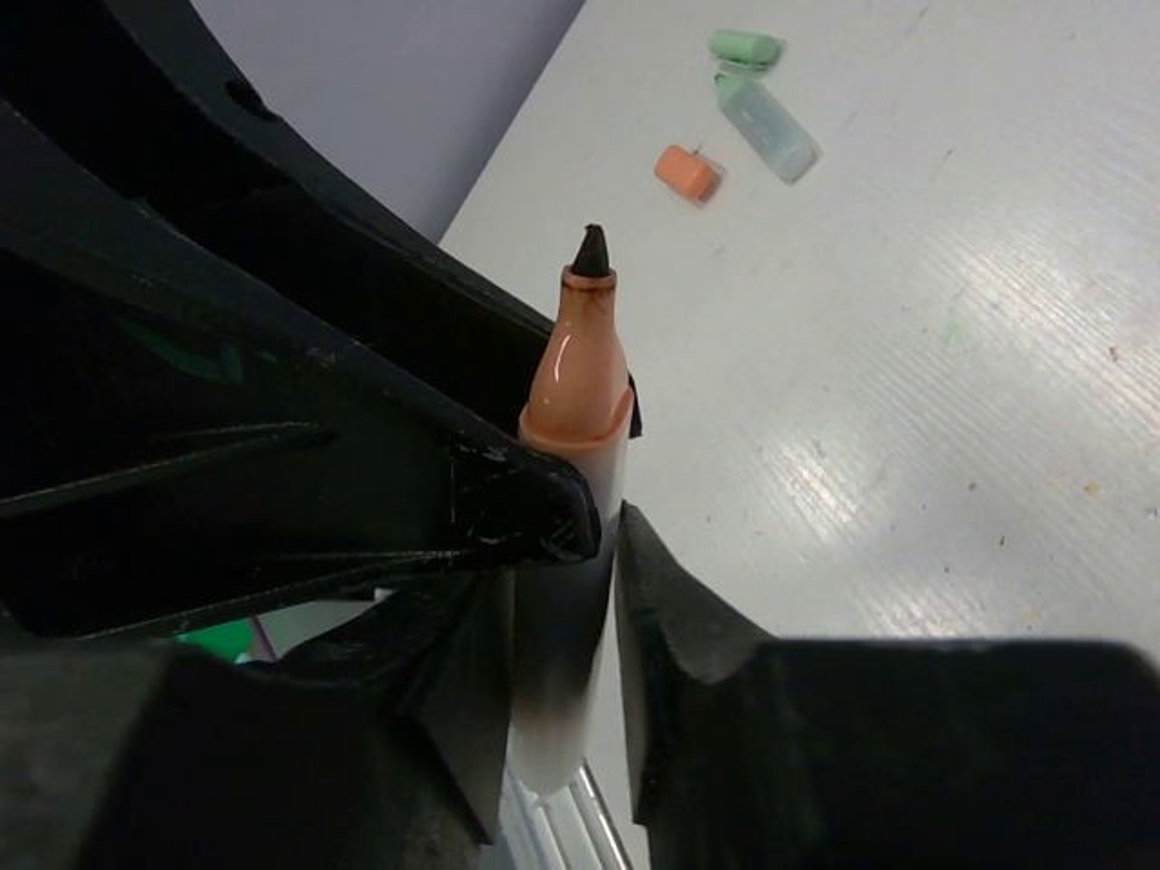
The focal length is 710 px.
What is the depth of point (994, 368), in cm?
31.6
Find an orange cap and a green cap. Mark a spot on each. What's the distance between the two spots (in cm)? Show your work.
Orange cap: pixel (682, 171), depth ≈ 45.0 cm
Green cap: pixel (747, 49), depth ≈ 42.7 cm
Difference across the image ≈ 7.5 cm
Depth difference = 45.0 - 42.7 = 2.3 cm
Distance = sqrt(difference across the image^2 + depth difference^2) = sqrt(7.5^2 + 2.3^2) = 7.8 cm
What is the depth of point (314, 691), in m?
0.043
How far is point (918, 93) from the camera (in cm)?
36.4
